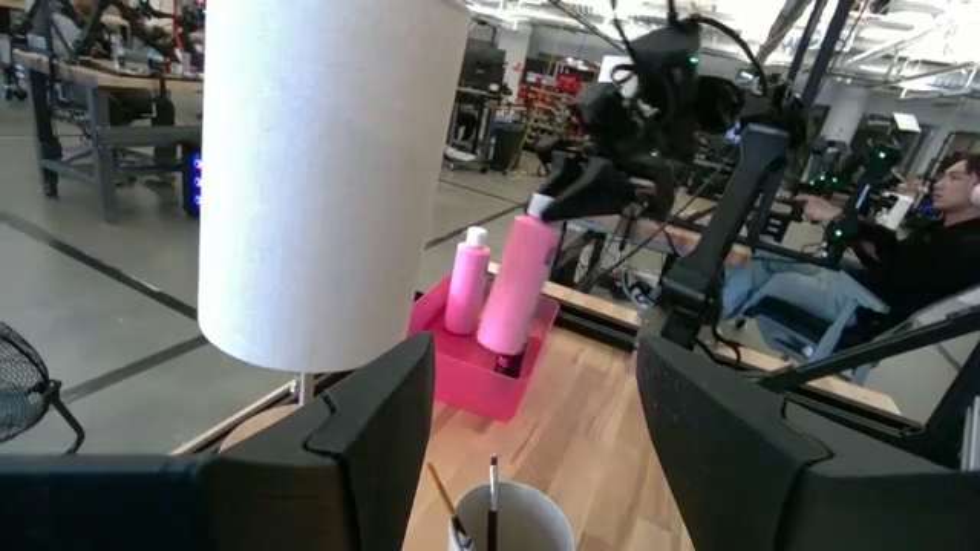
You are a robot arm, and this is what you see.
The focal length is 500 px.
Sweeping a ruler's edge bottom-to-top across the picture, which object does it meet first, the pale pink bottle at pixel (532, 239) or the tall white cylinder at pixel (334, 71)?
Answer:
the pale pink bottle
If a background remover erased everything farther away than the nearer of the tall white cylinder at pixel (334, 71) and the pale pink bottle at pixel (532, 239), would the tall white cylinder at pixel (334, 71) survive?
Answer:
yes
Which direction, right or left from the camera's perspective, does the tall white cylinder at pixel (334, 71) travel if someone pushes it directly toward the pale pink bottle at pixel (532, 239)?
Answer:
right
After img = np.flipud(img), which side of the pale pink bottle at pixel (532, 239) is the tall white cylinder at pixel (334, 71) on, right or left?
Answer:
left
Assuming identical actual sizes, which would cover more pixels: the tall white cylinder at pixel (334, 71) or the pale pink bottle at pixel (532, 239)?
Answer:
the tall white cylinder
